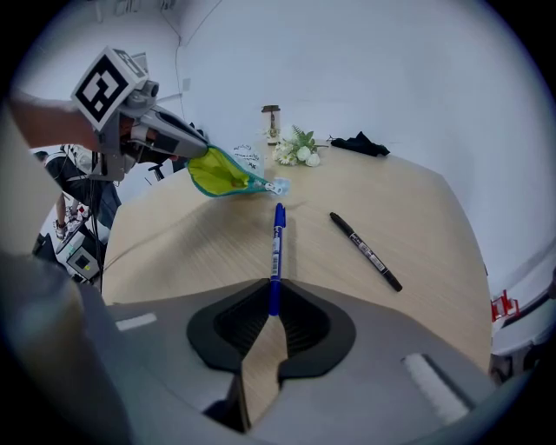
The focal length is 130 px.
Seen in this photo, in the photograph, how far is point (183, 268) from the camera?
0.159 meters

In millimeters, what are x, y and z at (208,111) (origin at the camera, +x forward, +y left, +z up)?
(1157, 812, 1243)

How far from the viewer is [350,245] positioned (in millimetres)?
169

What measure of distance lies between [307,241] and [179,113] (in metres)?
2.437

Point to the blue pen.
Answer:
(276, 243)

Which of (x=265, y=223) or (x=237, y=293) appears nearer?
(x=237, y=293)

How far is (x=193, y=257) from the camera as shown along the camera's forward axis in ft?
0.565

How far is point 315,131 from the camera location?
66.8 cm

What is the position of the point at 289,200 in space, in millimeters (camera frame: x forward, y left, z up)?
(255, -21, 37)

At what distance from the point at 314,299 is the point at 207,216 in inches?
9.40

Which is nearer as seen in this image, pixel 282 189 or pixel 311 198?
pixel 282 189

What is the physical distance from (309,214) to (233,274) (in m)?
0.151

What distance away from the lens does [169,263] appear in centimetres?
16.4

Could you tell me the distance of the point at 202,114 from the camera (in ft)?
4.106

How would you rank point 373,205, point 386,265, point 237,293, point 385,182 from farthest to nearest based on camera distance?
1. point 385,182
2. point 373,205
3. point 386,265
4. point 237,293

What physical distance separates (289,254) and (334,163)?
351mm

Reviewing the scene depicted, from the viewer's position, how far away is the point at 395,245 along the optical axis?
0.157 meters

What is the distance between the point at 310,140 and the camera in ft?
1.243
